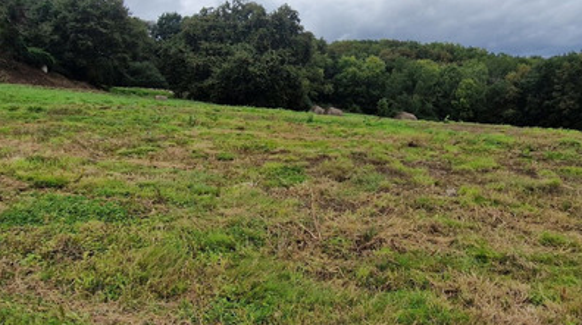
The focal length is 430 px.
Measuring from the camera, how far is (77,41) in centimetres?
3690

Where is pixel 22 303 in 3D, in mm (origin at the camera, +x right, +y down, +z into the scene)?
(-2176, 1120, 3924)

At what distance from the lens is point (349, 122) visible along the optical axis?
761 inches

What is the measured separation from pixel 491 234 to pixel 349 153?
5.54 metres

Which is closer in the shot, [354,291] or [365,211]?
[354,291]

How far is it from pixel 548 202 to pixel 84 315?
6.86 metres

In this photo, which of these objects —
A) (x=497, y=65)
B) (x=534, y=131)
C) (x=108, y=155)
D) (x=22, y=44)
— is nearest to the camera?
(x=108, y=155)

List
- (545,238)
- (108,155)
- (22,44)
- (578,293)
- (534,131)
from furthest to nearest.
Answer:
(22,44), (534,131), (108,155), (545,238), (578,293)

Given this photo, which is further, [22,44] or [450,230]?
[22,44]

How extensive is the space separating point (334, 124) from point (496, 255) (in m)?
13.5

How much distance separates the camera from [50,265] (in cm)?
459

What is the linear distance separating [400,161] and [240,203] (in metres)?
5.06

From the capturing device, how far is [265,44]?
37966 mm

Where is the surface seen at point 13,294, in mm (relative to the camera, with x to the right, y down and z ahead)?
(-2328, 1084, 4059)

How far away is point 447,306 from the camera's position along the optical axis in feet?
13.1

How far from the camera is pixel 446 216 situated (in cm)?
633

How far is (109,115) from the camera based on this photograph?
15434 mm

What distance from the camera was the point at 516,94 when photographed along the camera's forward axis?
55.0m

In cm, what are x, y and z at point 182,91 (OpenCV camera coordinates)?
(-929, -638, 3812)

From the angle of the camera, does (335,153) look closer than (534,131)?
Yes

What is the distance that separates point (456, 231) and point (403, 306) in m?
2.19

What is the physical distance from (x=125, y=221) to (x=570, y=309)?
16.4 feet

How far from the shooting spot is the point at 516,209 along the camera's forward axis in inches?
263
